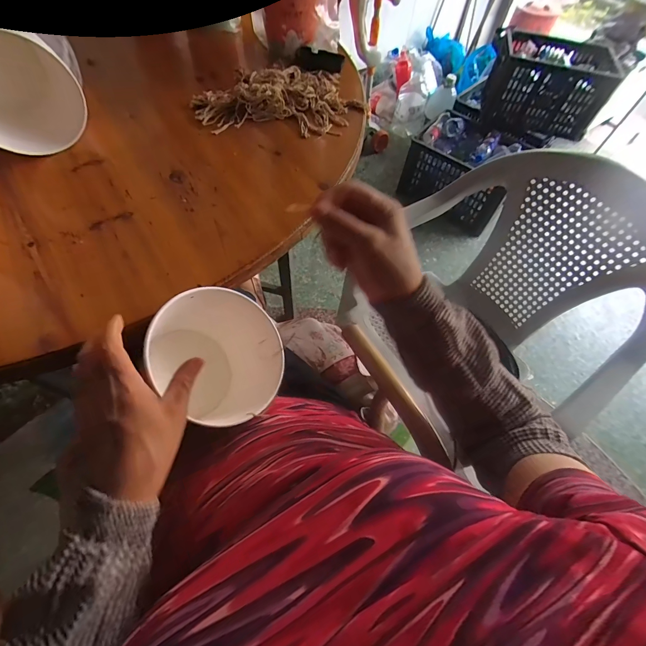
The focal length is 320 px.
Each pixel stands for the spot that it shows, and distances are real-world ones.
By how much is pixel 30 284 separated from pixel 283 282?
697 mm

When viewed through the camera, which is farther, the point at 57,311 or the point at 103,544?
the point at 57,311

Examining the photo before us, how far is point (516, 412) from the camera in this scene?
12.84 inches

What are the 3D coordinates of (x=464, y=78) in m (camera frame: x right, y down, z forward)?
(0.793, -1.367, 1.806)

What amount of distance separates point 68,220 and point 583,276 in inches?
37.47

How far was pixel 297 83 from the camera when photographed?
0.647 meters

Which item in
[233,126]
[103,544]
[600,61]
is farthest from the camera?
[600,61]

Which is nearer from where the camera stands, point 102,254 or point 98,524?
point 98,524

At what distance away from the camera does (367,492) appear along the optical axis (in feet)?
0.692

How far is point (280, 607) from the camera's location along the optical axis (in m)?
0.171

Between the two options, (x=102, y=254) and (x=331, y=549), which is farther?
(x=102, y=254)

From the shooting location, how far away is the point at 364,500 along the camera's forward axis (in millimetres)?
206

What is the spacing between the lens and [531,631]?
0.144 meters

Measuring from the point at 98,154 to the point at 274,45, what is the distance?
1.559 feet

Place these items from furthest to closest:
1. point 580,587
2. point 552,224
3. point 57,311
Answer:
point 552,224 → point 57,311 → point 580,587

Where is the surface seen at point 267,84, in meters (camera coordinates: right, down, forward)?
(-0.106, -0.457, 0.619)

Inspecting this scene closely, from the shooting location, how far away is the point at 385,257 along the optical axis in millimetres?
265

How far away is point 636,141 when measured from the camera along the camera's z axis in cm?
167.8

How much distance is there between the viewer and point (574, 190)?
0.641 metres

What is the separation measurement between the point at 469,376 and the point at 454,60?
7.860 feet

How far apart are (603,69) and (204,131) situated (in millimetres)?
1577

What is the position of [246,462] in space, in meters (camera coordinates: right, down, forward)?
(-0.072, 0.131, 0.304)

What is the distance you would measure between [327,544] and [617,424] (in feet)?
4.773
